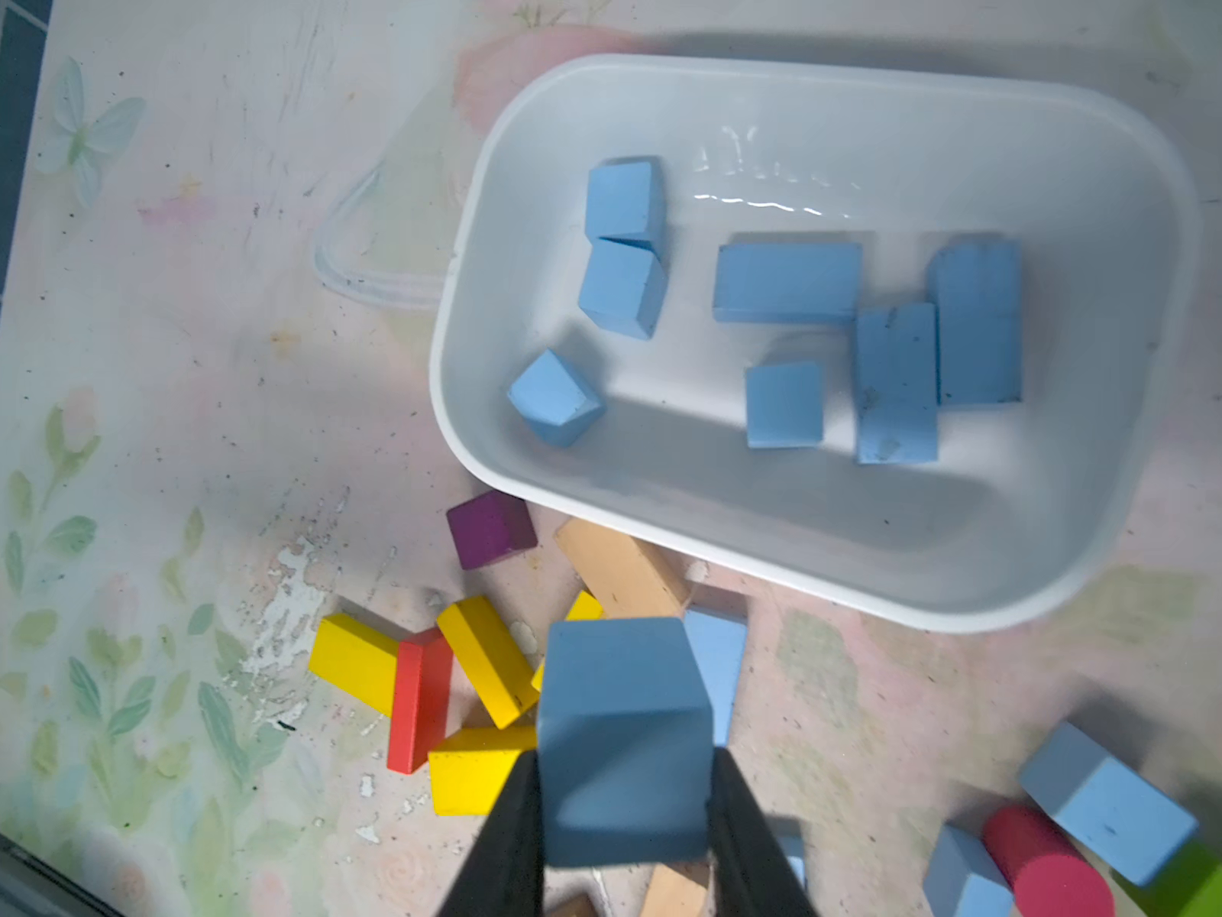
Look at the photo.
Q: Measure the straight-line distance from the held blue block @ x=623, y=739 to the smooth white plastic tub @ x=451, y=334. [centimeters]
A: About 18.3 centimeters.
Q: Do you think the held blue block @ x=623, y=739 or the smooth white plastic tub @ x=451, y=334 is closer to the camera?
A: Going with the held blue block.
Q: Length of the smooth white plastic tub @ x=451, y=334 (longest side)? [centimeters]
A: About 24.8 centimeters.
